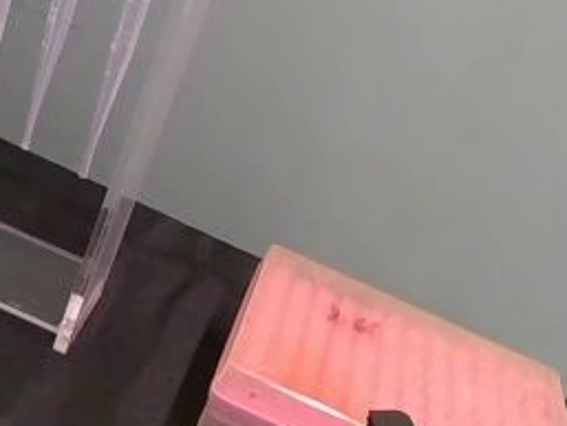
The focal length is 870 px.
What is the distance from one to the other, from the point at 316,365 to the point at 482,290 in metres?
0.493

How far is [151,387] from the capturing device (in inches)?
12.71

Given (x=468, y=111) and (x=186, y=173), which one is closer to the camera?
(x=468, y=111)

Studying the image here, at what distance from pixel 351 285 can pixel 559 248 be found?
433 millimetres

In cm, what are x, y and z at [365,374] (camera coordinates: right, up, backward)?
(2.5, -5.1, -29.0)

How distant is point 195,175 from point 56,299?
42.4 centimetres

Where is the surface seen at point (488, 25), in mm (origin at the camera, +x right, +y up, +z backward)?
(145, 136, -650)

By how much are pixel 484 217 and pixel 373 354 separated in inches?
17.44

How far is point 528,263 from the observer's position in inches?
29.00

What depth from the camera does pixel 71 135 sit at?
0.758 metres

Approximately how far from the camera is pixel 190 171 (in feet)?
2.458

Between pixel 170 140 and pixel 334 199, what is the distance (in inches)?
5.72

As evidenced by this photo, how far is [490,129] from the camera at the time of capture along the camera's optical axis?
68.9 cm

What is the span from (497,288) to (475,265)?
1.01 inches

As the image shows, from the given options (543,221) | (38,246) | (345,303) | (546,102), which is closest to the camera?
(345,303)

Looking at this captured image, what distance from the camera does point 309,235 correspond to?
0.759 metres

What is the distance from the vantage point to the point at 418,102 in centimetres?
68.8

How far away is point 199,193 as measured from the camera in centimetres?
75.9

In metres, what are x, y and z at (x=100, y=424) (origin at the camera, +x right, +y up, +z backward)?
(-0.063, -0.073, -0.298)

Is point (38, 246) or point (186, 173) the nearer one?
point (38, 246)

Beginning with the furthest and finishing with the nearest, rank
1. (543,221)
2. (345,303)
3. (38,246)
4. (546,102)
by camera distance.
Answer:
1. (543,221)
2. (546,102)
3. (38,246)
4. (345,303)

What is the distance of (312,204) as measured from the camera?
2.445ft

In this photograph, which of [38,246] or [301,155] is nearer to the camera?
[38,246]
